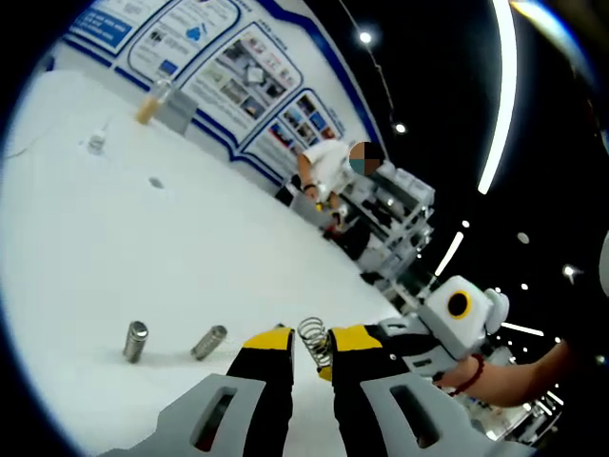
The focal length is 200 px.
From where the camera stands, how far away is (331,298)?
604 millimetres

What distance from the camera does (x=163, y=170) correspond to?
1.241ft

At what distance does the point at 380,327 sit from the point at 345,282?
0.78 meters

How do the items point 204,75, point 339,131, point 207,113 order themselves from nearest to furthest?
point 204,75, point 207,113, point 339,131

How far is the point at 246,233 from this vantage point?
1.675 feet

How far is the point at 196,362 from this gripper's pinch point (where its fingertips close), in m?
0.14

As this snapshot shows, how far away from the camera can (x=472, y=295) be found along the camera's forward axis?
133mm

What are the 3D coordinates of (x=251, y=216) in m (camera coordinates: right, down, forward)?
(-0.189, -0.056, 0.650)

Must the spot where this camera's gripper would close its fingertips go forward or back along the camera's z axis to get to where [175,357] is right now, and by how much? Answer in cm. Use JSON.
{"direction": "forward", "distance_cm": 1.9}

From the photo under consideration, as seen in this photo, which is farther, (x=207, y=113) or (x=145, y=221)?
(x=207, y=113)

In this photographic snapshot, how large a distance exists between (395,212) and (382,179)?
1.30m

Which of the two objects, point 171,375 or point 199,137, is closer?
point 171,375

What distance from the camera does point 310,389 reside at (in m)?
0.22

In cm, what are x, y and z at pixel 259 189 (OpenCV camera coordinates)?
(-28.1, -24.7, 110.8)

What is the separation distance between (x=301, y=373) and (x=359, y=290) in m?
0.79

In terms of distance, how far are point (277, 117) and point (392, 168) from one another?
1.65m

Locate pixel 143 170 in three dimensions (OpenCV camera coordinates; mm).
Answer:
(-350, -132, 304)

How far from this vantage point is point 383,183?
2.65 metres

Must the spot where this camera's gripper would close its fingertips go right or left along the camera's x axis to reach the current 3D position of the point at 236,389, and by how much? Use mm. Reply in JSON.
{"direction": "left", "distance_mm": 27}

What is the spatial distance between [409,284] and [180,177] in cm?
589.3

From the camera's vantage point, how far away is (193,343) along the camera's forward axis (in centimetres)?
16.5

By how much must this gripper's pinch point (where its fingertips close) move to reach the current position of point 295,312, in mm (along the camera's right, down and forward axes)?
(-30, 100, 267)

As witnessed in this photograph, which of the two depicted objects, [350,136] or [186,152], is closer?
[186,152]

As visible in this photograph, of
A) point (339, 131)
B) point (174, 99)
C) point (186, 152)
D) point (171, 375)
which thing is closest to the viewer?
point (171, 375)

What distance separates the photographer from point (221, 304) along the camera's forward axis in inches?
9.82

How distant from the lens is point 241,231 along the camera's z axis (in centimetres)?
49.2

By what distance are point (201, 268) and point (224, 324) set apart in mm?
95
